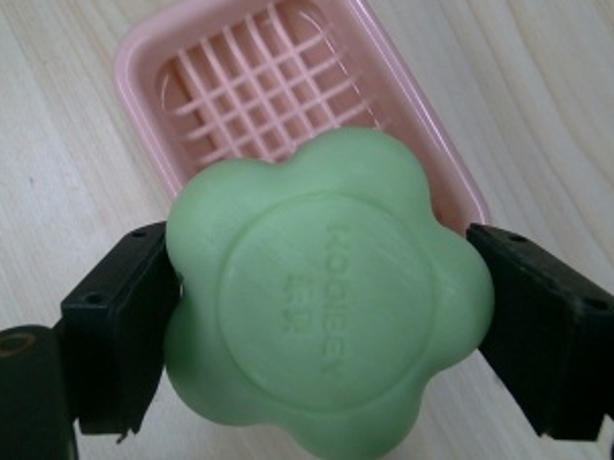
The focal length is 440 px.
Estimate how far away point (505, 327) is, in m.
0.08
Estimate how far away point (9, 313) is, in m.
0.16
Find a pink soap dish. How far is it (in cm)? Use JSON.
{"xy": [264, 65], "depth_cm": 15.5}
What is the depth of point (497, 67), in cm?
17.2
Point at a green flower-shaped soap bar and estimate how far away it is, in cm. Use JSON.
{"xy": [335, 304], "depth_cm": 6.7}
